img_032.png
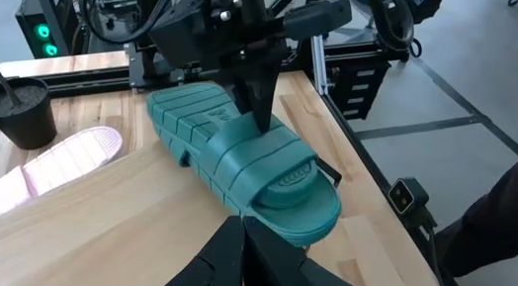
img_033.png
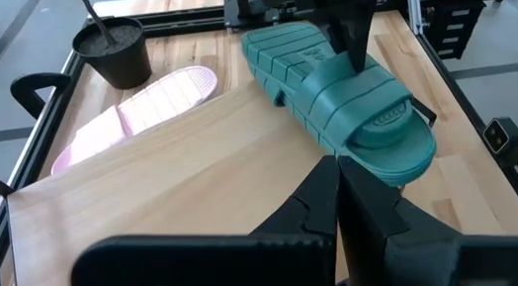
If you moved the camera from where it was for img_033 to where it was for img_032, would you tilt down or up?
Up.
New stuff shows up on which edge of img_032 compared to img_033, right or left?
Right.
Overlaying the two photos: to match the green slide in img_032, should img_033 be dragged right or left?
Left.
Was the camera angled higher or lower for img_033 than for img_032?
Lower.
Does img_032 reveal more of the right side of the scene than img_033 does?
Yes.
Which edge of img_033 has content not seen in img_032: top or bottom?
Bottom.
